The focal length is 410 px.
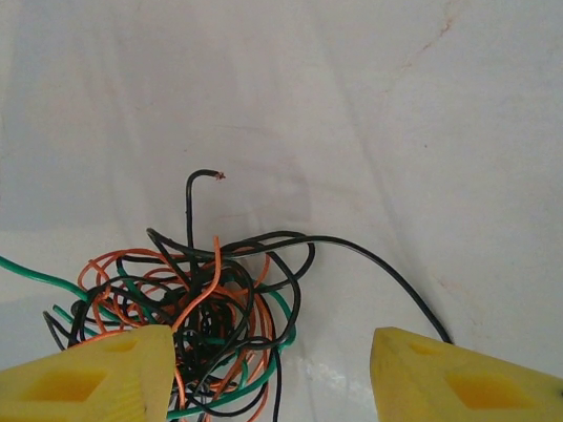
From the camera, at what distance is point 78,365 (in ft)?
0.23

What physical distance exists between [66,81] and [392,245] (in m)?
0.27

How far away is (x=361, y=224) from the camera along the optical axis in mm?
175

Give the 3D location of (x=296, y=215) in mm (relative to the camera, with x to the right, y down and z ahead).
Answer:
(7, 2, 192)

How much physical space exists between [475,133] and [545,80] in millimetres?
27

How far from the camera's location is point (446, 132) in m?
0.16

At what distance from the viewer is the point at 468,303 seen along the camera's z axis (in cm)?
15.3

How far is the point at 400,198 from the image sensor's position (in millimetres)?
167

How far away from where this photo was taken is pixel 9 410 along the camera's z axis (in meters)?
0.06

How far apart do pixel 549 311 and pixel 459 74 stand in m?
0.09

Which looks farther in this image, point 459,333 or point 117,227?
point 117,227

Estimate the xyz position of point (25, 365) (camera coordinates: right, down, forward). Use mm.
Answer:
(-45, 27, 71)

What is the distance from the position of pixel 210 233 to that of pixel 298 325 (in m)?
0.07

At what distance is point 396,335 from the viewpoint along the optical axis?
0.09 meters

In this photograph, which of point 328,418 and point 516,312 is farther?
point 328,418

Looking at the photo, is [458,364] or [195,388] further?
[195,388]

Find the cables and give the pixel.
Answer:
[196, 309]

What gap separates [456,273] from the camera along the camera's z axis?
6.13 inches
